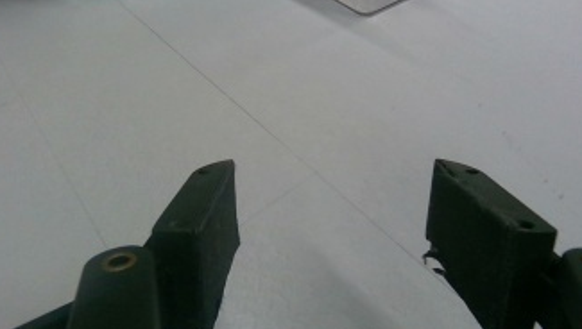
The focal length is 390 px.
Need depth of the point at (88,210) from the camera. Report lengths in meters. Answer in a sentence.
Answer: The depth of the point at (88,210) is 0.179 m.
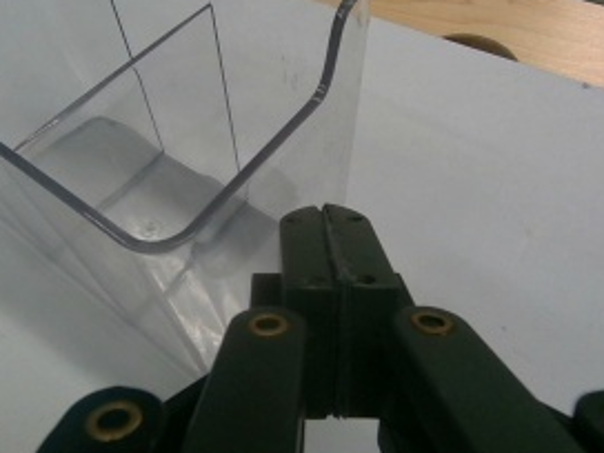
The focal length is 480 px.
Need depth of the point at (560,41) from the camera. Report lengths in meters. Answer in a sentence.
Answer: The depth of the point at (560,41) is 0.261 m.
